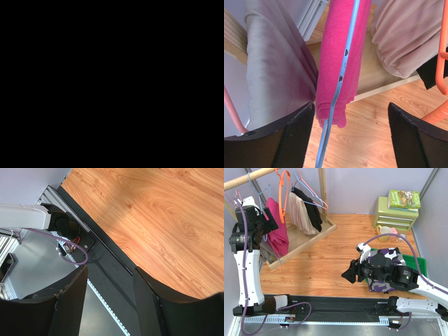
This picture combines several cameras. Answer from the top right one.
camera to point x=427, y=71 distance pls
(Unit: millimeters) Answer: The camera is 389 millimeters from point x=427, y=71.
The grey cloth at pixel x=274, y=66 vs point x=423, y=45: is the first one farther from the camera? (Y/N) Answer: N
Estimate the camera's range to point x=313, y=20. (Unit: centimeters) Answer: Roughly 60.3 centimeters from the viewpoint.
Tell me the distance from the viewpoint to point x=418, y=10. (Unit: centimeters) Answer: Estimated at 27.8 centimeters.
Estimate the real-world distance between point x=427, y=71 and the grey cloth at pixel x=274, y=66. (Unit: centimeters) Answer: ~37.8 centimeters
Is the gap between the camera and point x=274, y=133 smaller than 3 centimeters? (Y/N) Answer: N
